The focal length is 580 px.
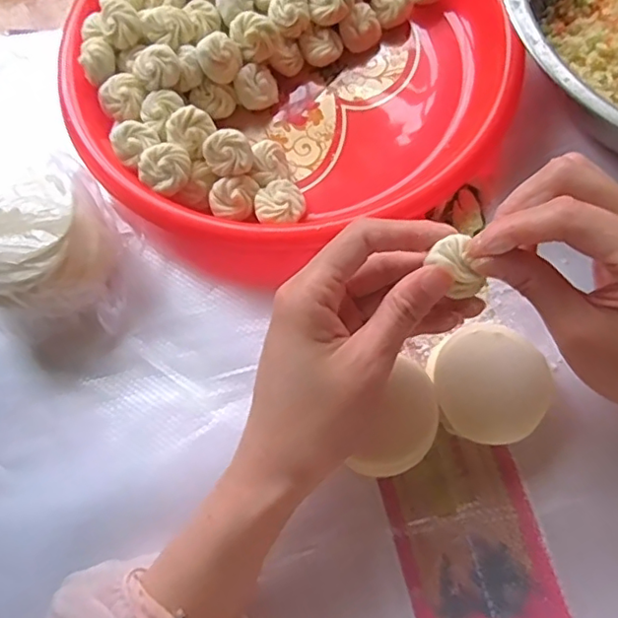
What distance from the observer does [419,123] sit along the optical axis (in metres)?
0.385

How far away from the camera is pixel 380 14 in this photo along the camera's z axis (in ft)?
1.335

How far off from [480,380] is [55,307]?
0.237 meters

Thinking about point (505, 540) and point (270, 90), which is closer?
point (505, 540)

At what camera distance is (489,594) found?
292mm

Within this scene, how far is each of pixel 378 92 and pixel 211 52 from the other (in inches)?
4.55

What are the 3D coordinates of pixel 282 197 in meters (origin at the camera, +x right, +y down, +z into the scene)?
(-0.016, -0.068, 0.356)

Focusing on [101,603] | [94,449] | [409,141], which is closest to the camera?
[101,603]

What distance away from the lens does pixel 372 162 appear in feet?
1.254

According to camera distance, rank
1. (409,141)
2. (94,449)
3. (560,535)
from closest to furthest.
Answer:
1. (560,535)
2. (94,449)
3. (409,141)

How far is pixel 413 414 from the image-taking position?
1.003 feet

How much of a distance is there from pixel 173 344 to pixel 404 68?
247mm

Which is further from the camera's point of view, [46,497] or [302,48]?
[302,48]

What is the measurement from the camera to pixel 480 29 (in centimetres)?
39.2

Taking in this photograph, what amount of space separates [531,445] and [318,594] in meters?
0.136

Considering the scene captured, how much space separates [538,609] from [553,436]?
8.6 cm

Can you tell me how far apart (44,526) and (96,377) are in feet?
0.273

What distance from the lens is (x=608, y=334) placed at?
244 mm

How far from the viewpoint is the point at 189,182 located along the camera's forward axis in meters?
0.362

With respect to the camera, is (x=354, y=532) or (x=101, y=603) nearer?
(x=101, y=603)

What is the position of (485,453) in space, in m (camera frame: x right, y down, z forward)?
(0.097, 0.079, 0.315)

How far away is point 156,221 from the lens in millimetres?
351

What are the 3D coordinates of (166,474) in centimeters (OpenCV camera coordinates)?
(-7.6, 8.8, 31.9)
